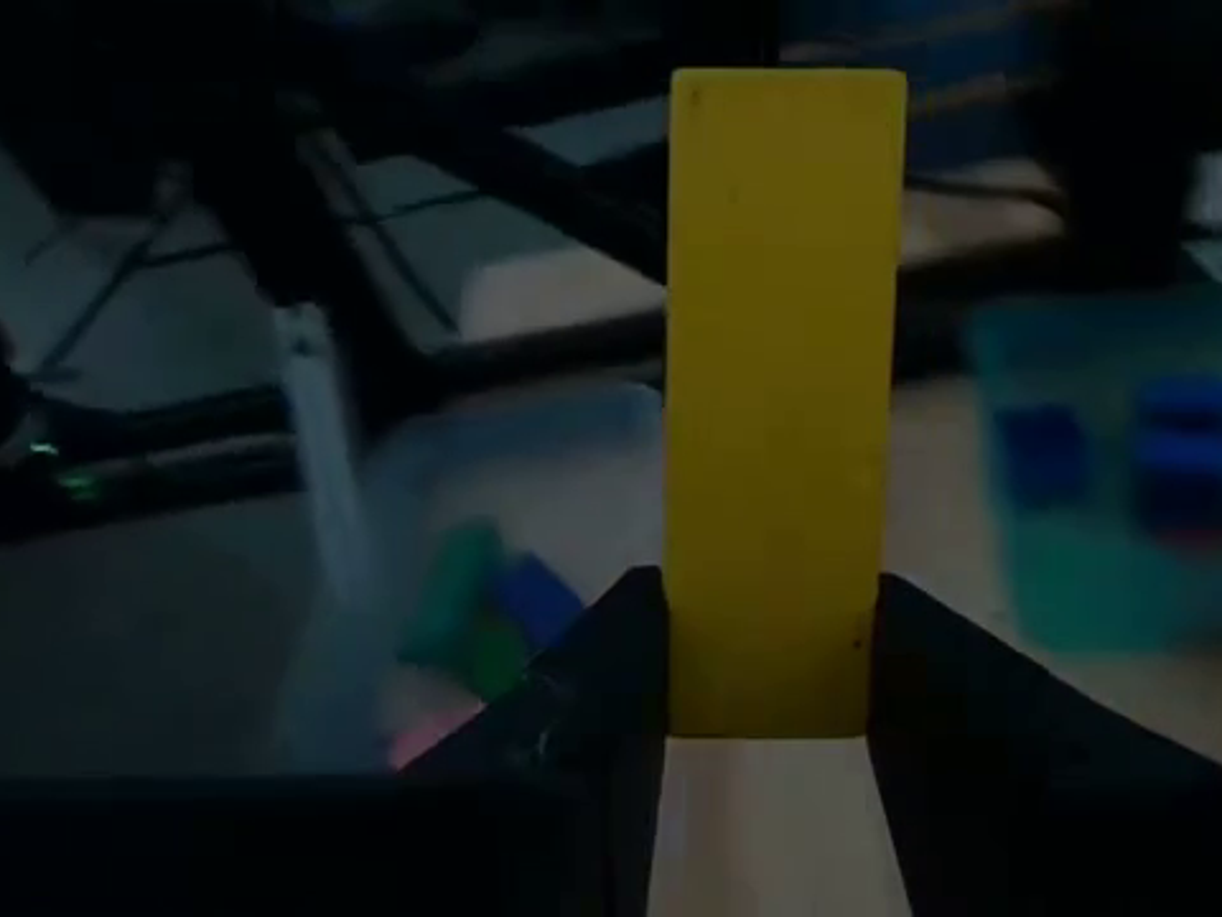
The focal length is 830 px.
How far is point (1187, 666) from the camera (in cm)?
28.0
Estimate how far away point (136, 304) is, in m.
2.39
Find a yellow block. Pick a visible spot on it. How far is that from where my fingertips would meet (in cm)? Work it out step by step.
Where the fingertips would meet: pixel (769, 605), depth ≈ 10.9 cm
Yellow block: pixel (787, 136), depth ≈ 8.8 cm
Forward = object depth − fingertip depth = 8.8 − 10.9 = -2.1 cm
Right of the fingertips ≈ 0.0 cm
Down from the fingertips ≈ -5.3 cm
Straight-line distance = √(forward² + right² + down²) = √((-2.1)² + 0.0² + (-5.3)²) = 5.7 cm
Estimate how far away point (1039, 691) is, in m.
0.07
